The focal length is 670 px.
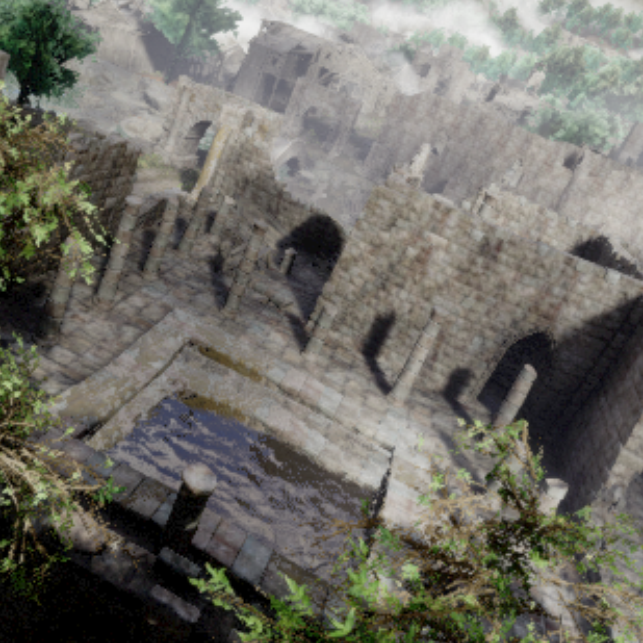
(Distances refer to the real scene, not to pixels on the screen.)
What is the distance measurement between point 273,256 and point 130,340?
13369 mm

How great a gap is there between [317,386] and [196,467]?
474 inches

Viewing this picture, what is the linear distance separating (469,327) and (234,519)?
13.4m

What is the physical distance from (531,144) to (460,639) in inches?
2863

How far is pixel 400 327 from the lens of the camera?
27003 mm

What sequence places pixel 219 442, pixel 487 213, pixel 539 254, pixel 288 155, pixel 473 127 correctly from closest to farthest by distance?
pixel 219 442, pixel 539 254, pixel 487 213, pixel 288 155, pixel 473 127

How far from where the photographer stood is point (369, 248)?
2580 centimetres

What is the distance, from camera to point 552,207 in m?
70.4

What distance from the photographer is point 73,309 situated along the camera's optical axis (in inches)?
841

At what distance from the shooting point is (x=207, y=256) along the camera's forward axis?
30004 mm

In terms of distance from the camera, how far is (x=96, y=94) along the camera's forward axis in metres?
72.6

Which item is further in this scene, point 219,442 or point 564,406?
point 564,406

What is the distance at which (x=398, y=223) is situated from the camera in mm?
25579

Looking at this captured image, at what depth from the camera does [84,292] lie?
22485 millimetres

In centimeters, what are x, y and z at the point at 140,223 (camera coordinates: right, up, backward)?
(-821, 444, -2912)

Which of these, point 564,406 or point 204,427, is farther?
point 564,406

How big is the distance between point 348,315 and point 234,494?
11501 millimetres

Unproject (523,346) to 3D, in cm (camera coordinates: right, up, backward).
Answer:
(982, -110, -3458)

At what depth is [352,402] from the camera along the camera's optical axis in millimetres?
22976

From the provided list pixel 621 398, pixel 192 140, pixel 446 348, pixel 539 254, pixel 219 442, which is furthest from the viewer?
pixel 192 140

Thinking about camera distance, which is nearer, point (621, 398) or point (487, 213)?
point (621, 398)

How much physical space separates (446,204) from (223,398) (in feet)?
36.0

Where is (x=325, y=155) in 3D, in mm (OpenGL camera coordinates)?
(328, 18681, -73459)
